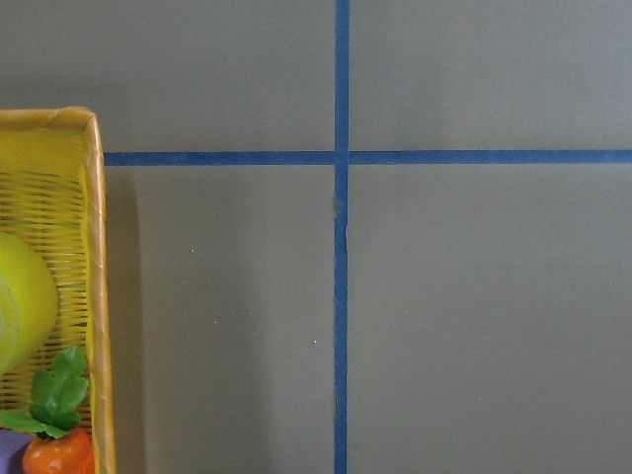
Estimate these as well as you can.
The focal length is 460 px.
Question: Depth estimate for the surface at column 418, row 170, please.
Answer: 34 centimetres.

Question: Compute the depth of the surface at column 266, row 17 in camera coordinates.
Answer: 33 centimetres.

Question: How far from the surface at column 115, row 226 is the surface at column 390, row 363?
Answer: 23 centimetres.

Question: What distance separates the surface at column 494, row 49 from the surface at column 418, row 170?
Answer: 10 centimetres.

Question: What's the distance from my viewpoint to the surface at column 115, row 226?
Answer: 34 centimetres.

